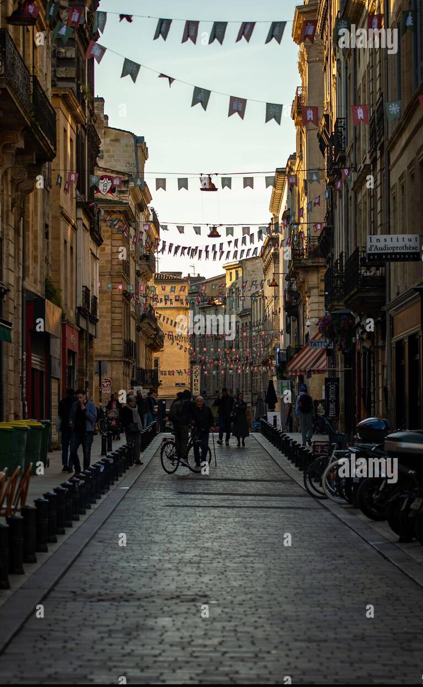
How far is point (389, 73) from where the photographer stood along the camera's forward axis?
28.9m

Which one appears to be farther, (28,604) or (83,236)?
(83,236)

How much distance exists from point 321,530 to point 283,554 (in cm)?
241

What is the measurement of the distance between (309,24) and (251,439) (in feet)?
77.9

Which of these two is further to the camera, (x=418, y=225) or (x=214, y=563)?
(x=418, y=225)

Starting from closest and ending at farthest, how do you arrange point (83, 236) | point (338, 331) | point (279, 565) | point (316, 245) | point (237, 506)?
point (279, 565) < point (237, 506) < point (338, 331) < point (83, 236) < point (316, 245)

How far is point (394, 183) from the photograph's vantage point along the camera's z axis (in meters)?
28.8

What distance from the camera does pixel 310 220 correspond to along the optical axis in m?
62.3

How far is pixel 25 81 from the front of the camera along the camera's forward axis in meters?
24.5

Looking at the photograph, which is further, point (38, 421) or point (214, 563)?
point (38, 421)

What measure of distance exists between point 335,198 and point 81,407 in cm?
2459

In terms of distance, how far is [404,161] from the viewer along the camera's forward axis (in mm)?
26846

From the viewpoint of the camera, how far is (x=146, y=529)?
47.7 feet

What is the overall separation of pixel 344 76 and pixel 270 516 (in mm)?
27760

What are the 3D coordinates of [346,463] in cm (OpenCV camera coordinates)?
(195, 173, 1725)

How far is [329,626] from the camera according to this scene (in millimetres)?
8538

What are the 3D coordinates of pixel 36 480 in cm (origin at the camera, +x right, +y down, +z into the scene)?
(-320, 250, 2183)

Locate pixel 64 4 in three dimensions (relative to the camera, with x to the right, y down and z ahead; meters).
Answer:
(-5.24, -12.04, 42.61)

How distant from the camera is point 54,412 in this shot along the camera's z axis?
35870mm

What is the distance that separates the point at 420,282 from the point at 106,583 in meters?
15.0

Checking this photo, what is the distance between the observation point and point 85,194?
1862 inches

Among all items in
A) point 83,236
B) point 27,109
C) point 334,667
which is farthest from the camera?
point 83,236

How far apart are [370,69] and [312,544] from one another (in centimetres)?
2276
